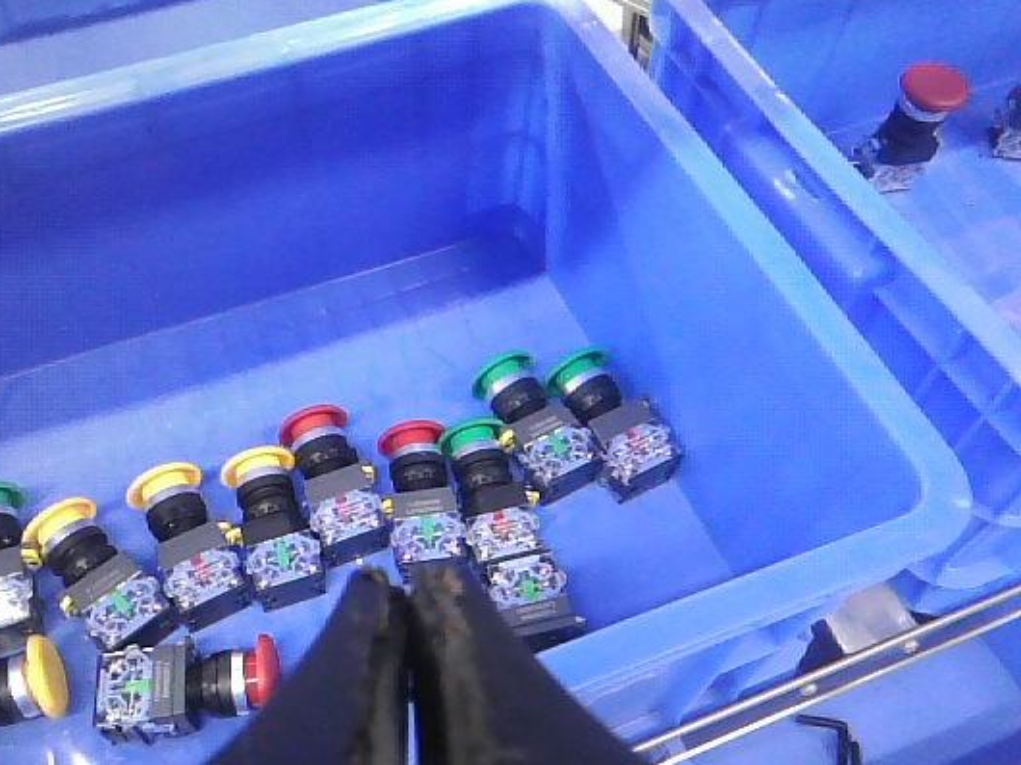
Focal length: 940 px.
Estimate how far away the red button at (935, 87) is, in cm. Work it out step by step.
Physical size ≈ 3.8 cm
Endpoints: (902, 87), (969, 87)
Size in the image = 969 - 902 = 67 px
Depth = focal length · physical size / size in the image = 940 · 3.8 / 67 = 53.3 cm
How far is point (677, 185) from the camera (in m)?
0.40
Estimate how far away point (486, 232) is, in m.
0.58
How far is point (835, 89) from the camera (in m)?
0.59
